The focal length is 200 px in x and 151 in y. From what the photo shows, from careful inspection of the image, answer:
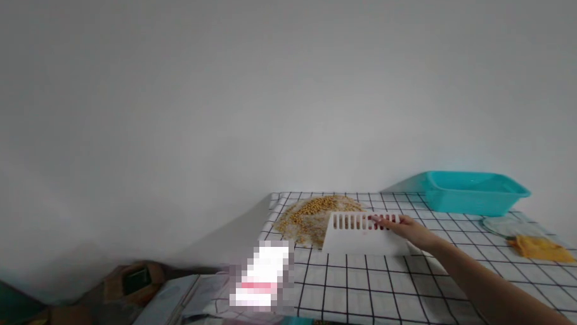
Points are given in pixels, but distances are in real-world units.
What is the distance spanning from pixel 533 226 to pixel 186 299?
1.309 metres

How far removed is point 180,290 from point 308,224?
0.972 meters

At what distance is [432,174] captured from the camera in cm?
53.9

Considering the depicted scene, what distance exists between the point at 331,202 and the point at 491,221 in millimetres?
392

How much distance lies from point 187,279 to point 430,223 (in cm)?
119.4

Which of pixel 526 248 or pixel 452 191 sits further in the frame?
pixel 452 191

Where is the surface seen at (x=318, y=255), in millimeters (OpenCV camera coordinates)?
(63, 258, 387)

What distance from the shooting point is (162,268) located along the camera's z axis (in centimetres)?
111.7

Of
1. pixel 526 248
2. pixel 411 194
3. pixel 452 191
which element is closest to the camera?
pixel 526 248

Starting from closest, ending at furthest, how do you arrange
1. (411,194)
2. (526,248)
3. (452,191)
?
(526,248) → (452,191) → (411,194)

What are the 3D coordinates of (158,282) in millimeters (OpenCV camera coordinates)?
(-681, 833, 1013)

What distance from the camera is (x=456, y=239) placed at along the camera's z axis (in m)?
0.389

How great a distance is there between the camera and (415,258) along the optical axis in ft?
1.137

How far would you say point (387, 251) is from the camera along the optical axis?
36.4 cm

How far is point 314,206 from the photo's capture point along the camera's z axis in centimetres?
54.8

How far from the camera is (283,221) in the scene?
0.504 metres

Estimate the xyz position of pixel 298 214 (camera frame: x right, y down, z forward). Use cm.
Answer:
(2.7, 18.4, 51.7)

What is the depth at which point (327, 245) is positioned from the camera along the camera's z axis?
39.6 centimetres

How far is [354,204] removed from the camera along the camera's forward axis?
55.6cm

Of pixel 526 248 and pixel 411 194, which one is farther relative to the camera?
pixel 411 194

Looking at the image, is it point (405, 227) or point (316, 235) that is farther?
point (316, 235)

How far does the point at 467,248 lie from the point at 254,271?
443 millimetres

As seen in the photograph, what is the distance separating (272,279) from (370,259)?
0.200m
